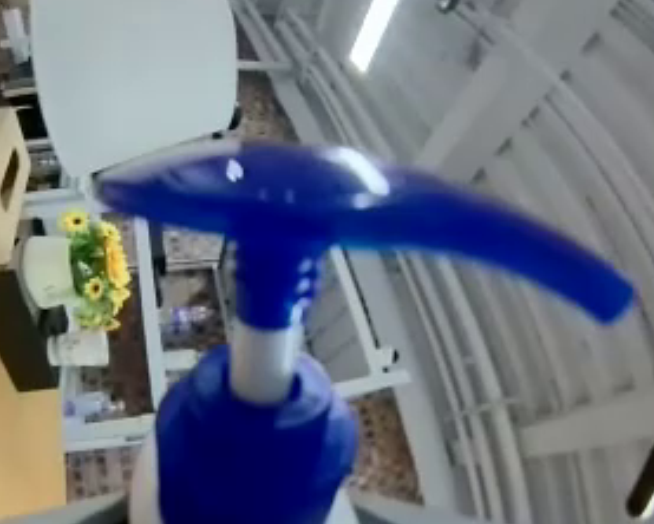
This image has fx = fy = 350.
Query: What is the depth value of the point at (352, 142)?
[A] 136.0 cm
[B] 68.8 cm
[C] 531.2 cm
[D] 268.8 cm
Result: D
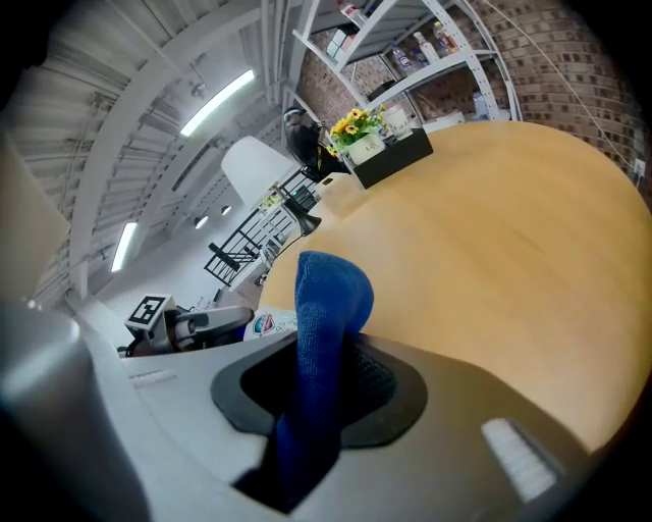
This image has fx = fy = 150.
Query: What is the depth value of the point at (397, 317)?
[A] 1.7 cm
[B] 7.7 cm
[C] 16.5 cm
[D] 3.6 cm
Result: C
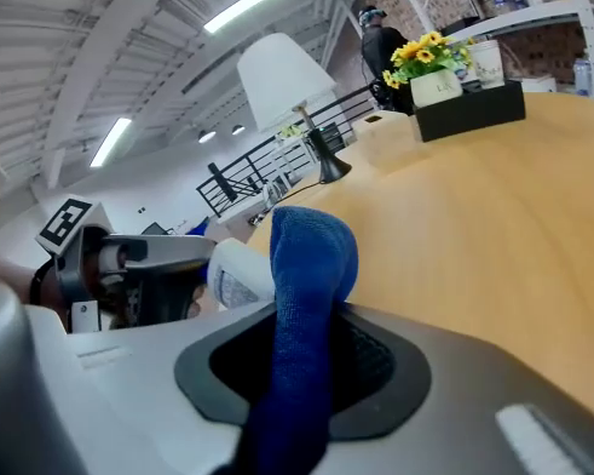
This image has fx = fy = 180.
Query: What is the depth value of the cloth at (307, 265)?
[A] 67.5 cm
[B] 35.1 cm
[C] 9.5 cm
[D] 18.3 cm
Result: C
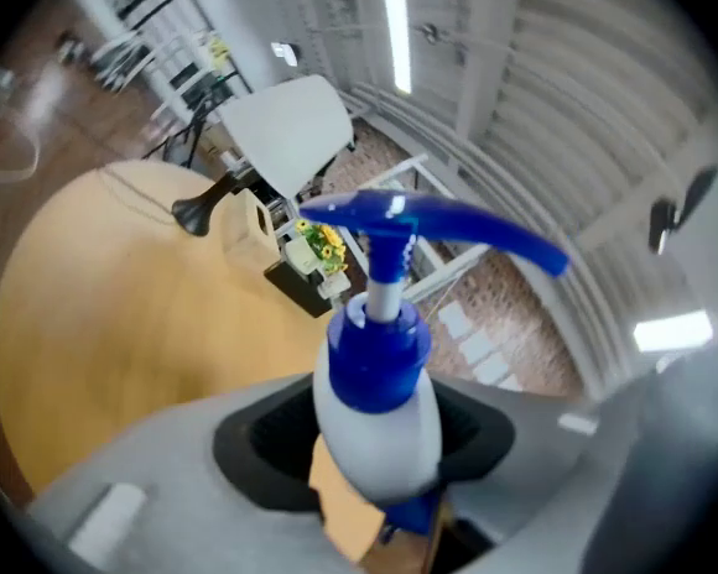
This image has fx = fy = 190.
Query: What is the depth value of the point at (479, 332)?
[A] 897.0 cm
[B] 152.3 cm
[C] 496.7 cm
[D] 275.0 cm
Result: B
